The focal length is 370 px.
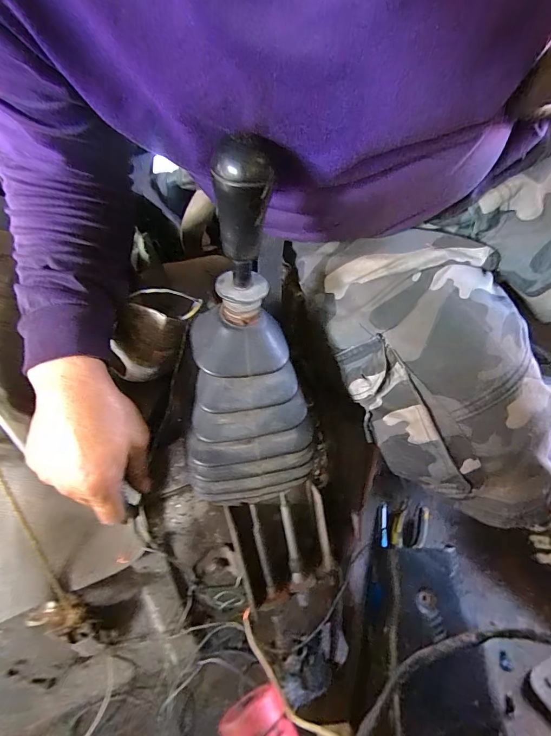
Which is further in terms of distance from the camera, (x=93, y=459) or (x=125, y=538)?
(x=125, y=538)

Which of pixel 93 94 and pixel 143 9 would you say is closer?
pixel 143 9

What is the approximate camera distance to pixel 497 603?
591 mm

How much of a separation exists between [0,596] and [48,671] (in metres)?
0.136

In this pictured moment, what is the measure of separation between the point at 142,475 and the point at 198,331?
0.146m

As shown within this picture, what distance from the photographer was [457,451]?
13.56 inches

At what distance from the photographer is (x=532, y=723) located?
49.4cm

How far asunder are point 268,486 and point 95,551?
18.4cm

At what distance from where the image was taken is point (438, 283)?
36.7cm

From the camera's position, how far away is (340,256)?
0.387 m

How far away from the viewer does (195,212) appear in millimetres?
580

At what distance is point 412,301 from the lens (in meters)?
0.363

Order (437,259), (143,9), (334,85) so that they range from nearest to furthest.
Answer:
(143,9) → (334,85) → (437,259)

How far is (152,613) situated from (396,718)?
1.021 ft

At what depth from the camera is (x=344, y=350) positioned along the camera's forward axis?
0.395 metres

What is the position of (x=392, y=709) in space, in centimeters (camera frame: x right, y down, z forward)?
(14.0, 40.8, 44.1)

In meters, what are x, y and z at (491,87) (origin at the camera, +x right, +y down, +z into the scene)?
(0.131, -0.169, 0.223)

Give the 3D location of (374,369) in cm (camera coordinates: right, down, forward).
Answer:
(9.9, 0.2, 36.8)

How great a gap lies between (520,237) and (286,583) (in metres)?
0.466

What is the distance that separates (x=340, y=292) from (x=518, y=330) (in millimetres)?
178

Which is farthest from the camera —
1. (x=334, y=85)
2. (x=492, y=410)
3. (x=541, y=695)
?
(x=541, y=695)

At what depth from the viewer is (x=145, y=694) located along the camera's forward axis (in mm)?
456

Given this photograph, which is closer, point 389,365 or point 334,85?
point 334,85
